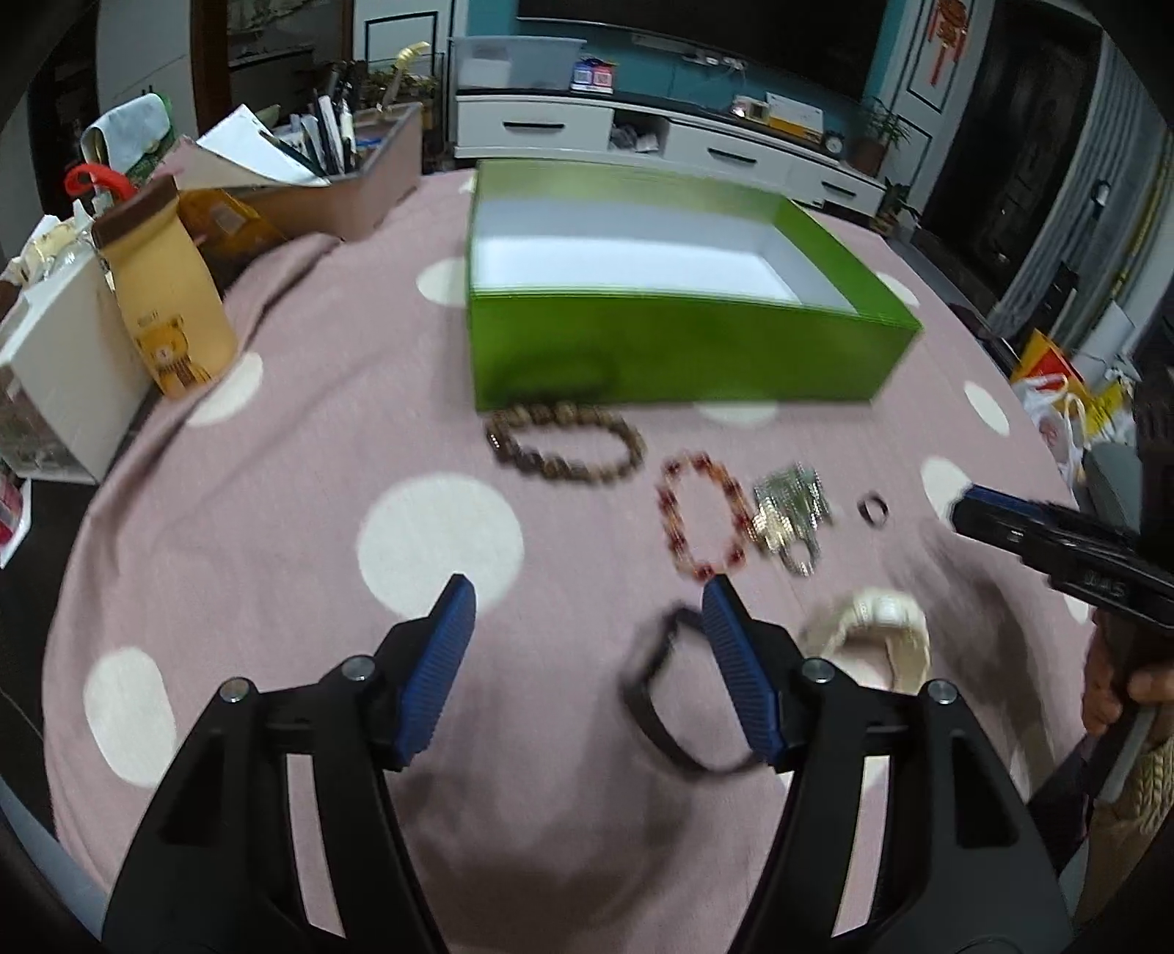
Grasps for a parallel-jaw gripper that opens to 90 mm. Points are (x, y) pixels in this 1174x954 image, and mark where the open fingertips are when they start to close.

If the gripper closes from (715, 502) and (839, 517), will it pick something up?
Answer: No

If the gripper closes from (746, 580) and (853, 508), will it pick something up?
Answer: No

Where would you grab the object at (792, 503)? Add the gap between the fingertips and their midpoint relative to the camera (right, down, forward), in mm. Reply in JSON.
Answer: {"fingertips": [[723, 548], [828, 476]], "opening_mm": 87, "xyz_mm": [98, 22, 211]}

